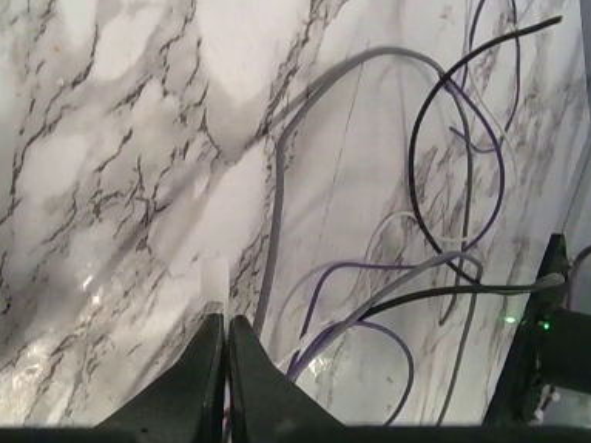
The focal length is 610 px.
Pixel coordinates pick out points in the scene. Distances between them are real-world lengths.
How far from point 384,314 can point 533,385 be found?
0.26 metres

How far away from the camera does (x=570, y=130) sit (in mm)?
553

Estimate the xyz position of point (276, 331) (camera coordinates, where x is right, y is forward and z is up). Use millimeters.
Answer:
(-7, 223, -41)

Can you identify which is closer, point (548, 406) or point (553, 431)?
point (553, 431)

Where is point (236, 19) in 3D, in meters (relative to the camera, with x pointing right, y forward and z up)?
(-0.019, 0.192, 0.063)

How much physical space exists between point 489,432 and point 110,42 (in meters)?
0.14

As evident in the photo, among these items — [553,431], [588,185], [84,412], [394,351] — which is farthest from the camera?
[588,185]

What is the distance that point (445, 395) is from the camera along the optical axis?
36.9cm

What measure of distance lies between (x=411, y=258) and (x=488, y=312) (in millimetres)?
137

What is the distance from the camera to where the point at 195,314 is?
0.19 meters

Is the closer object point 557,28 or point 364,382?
point 364,382

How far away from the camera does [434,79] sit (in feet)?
1.04

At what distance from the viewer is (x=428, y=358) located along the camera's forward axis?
343 millimetres

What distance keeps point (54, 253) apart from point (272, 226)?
0.290 feet

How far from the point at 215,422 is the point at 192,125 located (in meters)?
0.12

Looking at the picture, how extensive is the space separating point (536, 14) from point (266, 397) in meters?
0.43

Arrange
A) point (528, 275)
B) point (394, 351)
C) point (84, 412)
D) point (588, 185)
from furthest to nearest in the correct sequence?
point (588, 185) > point (528, 275) > point (394, 351) > point (84, 412)

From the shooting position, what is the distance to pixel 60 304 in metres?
0.15

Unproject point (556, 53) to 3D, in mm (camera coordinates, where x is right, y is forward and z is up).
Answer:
(202, 498, 131)

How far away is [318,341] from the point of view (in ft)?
0.81

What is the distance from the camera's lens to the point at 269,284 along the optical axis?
8.53 inches

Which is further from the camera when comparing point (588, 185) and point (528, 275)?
point (588, 185)

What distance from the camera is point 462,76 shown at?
1.134ft
